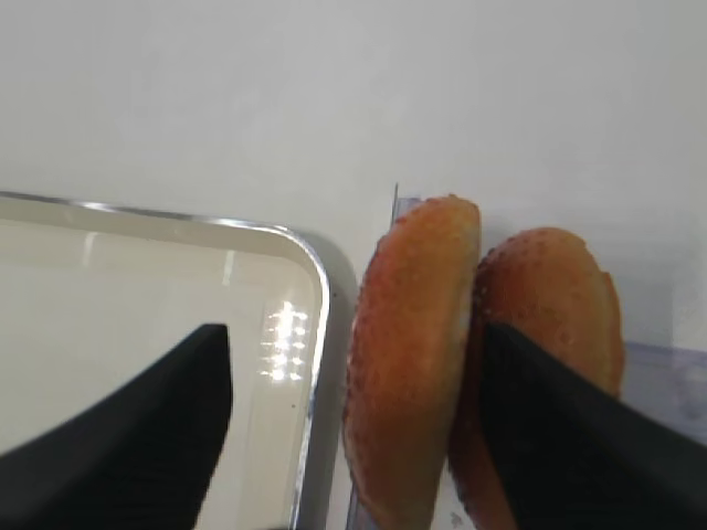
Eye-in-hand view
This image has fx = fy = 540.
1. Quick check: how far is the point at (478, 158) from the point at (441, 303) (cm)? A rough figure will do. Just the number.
13
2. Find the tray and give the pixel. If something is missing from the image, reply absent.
(197, 342)
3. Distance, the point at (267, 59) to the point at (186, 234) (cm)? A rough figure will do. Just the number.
9
